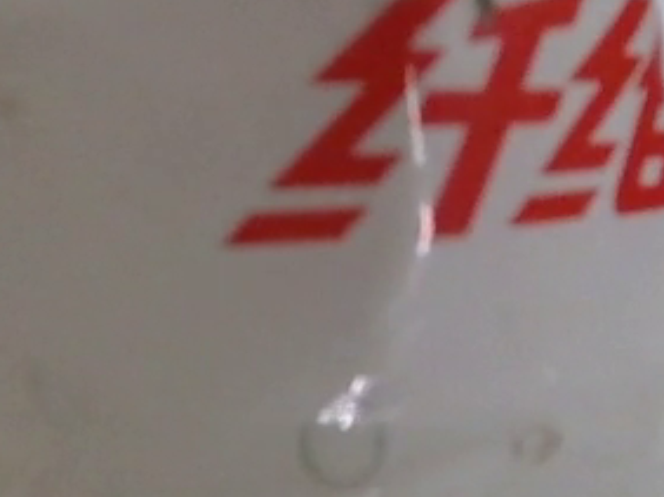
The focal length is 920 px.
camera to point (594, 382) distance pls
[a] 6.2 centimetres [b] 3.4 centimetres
[a]
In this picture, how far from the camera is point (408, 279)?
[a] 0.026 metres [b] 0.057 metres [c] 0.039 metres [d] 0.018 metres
[b]
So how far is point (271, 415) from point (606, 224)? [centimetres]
2.7 centimetres
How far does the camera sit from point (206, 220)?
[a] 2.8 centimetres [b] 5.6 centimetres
[b]
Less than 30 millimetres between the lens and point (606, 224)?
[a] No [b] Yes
[a]
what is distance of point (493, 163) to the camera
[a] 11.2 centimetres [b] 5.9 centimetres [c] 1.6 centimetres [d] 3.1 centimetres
[b]
